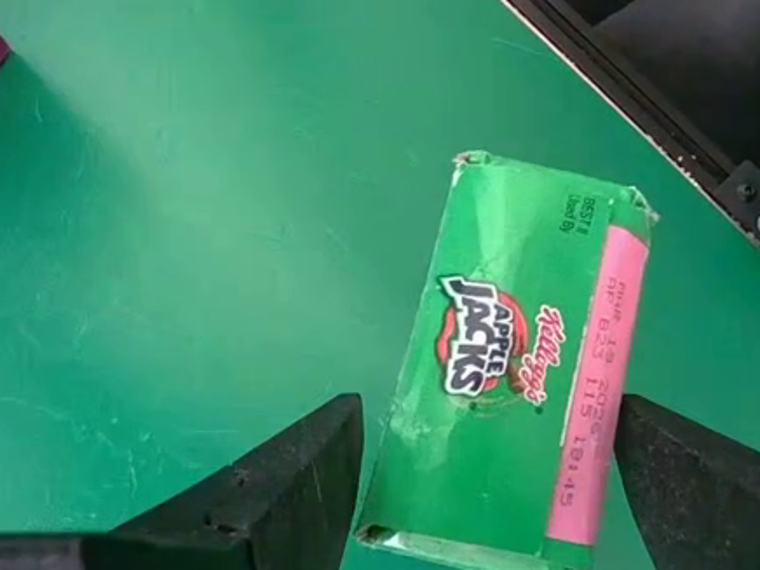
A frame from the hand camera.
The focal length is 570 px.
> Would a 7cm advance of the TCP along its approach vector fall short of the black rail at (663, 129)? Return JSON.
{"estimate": true}
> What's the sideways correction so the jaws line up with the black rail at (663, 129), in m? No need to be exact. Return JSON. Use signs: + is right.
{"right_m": 0.09}
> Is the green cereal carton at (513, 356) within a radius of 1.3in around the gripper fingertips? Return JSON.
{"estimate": true}
